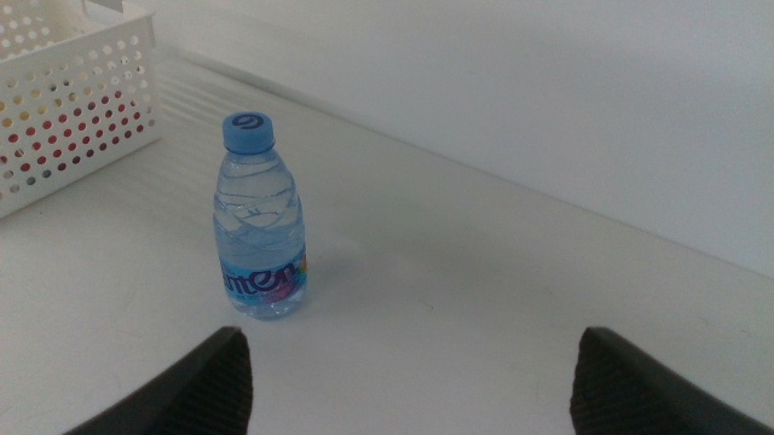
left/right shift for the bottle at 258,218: 0.10 metres to the left
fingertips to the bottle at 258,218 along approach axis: 0.25 metres
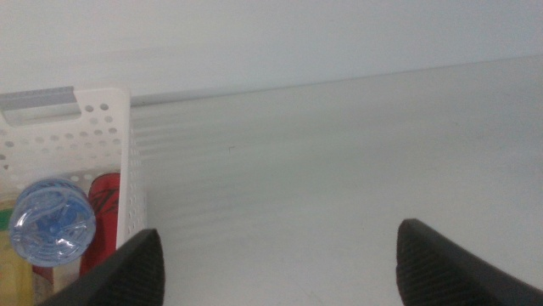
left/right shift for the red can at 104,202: 0.17 metres to the left
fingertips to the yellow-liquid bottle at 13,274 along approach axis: 0.17 metres
